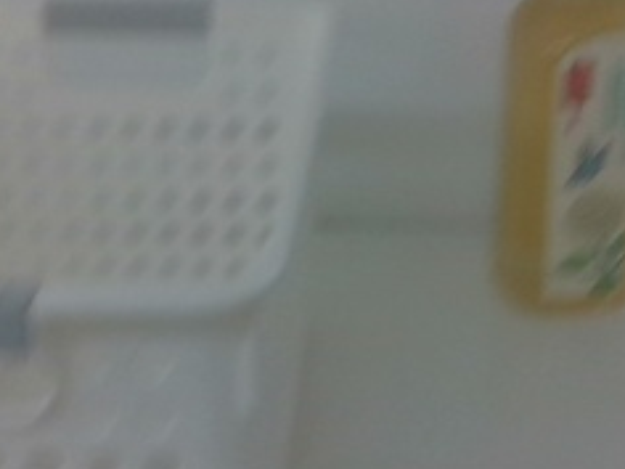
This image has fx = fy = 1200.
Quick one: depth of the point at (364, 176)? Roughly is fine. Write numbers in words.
six hundred thirty-seven millimetres
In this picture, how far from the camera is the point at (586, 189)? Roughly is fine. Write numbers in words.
five hundred ten millimetres
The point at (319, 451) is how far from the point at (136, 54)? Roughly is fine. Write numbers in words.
one hundred eighty-six millimetres
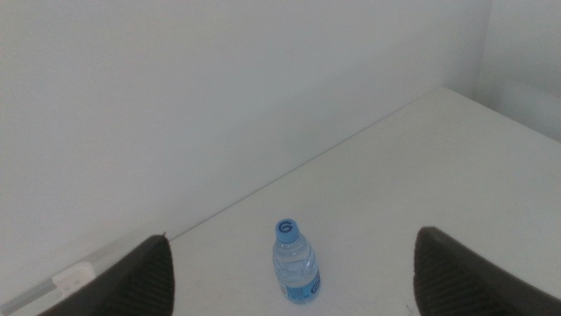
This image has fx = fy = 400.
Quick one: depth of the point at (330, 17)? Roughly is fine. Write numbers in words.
six hundred seventy-two millimetres
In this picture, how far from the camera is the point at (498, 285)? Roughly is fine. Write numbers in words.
eighty-two millimetres
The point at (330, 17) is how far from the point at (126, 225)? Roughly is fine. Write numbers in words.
four hundred ninety-seven millimetres
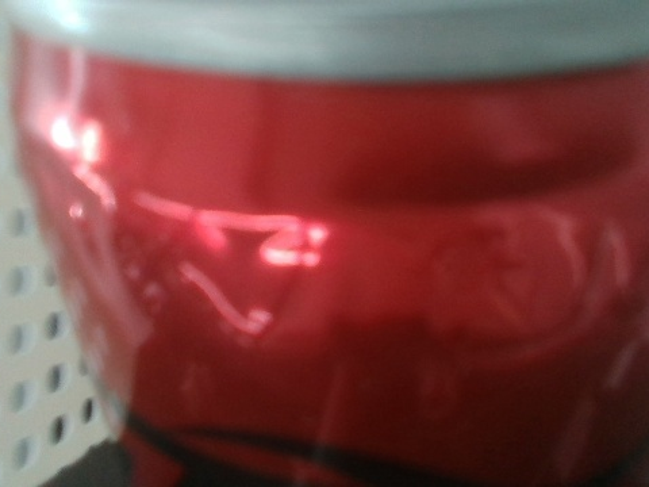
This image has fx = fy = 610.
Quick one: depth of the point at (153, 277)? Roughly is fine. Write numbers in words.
two hundred nine millimetres
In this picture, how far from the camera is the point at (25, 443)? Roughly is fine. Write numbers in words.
one hundred eighty-four millimetres
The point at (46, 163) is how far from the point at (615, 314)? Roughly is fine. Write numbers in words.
two hundred twenty-two millimetres
